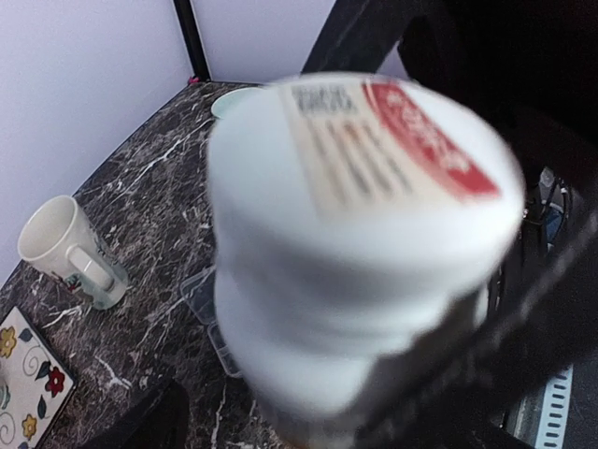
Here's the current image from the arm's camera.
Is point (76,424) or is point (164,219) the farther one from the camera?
Point (164,219)

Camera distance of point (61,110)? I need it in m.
Approximately 0.478 m

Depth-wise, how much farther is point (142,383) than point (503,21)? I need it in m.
Approximately 0.248 m

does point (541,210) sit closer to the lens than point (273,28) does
Yes

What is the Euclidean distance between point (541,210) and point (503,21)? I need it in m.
Approximately 0.447 m

